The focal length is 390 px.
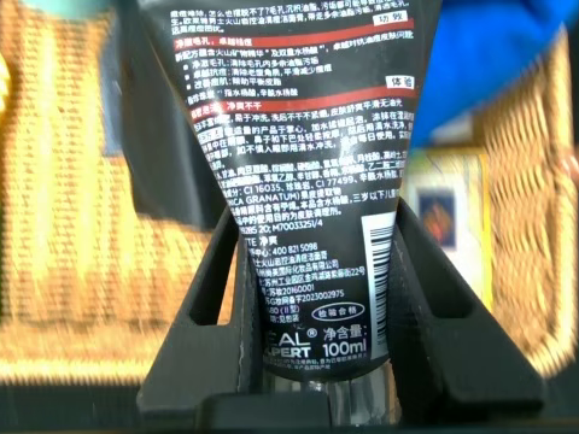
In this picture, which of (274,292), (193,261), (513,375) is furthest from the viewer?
(193,261)

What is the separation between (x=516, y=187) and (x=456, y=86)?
0.068 m

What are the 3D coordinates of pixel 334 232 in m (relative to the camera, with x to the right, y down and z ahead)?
(0.010, 0.003, 0.089)

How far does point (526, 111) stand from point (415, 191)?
68 mm

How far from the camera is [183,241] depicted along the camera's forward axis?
0.243 meters

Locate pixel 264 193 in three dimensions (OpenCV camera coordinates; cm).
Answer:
(-0.5, -0.5, 8.7)

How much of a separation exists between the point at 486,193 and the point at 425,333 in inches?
7.32

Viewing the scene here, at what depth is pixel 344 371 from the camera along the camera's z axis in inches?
3.82

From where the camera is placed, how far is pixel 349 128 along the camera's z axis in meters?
0.087

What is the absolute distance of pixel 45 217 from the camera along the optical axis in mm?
241

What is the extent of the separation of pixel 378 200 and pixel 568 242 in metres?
0.150

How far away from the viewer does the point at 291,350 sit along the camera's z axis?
9.5 cm

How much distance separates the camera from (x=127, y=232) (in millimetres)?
242

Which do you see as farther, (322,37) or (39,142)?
(39,142)

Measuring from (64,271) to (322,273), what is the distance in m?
0.212

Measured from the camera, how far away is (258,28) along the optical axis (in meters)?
0.085

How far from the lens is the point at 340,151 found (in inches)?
3.42

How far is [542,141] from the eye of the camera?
194 mm

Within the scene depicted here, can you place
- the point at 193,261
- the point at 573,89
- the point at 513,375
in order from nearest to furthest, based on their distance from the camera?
the point at 513,375, the point at 193,261, the point at 573,89

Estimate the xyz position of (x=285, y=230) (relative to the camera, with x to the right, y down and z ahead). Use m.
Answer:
(-0.001, 0.003, 0.088)

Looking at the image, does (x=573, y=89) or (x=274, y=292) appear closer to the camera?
(x=274, y=292)

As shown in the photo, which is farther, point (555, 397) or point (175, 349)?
point (555, 397)

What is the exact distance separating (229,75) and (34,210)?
0.217 meters
